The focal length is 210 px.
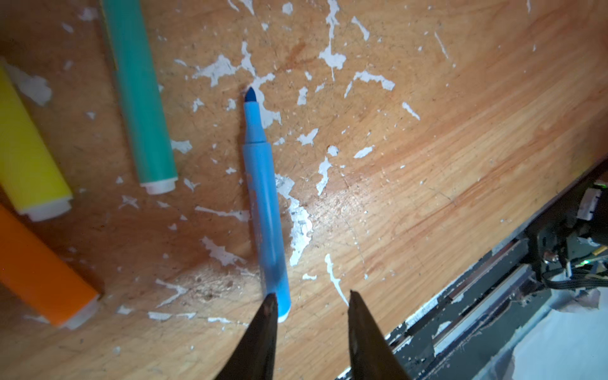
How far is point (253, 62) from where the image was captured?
4.48 inches

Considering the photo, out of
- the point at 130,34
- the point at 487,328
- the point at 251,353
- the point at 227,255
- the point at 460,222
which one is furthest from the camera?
the point at 487,328

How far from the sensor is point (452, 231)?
18.3cm

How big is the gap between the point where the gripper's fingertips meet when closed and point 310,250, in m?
0.046

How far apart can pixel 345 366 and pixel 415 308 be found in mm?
72

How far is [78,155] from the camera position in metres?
0.095

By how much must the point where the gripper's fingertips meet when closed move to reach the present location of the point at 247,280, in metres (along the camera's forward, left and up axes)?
(0.033, 0.036, -0.004)

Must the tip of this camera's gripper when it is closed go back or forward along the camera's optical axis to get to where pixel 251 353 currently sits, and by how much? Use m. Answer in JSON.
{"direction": "back", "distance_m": 0.029}

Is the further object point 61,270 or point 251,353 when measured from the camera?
point 61,270

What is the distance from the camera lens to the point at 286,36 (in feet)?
0.386

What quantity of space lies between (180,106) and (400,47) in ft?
0.459

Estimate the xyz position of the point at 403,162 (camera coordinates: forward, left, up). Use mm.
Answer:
(156, -70, 14)

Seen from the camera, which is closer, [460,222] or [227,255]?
[227,255]

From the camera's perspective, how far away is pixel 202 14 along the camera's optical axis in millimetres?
103

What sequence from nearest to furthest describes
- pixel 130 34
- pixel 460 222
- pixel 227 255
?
pixel 130 34, pixel 227 255, pixel 460 222

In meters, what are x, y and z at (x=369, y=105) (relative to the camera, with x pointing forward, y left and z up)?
(0.141, -0.040, 0.048)

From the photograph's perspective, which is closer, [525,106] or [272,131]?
[272,131]

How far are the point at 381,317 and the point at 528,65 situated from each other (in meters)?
0.243

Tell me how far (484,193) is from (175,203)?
0.242 m

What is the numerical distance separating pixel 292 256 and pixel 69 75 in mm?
134

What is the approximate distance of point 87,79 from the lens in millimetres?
93

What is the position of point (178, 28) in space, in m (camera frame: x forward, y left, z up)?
(0.101, 0.062, 0.069)

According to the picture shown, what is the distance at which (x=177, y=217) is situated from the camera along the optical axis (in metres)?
0.111

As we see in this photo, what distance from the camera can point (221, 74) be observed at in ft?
0.359

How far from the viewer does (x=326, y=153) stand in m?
0.135

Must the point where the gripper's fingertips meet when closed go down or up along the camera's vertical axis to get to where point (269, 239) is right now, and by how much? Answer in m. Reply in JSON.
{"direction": "up", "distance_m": 0.022}

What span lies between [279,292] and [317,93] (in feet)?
0.364
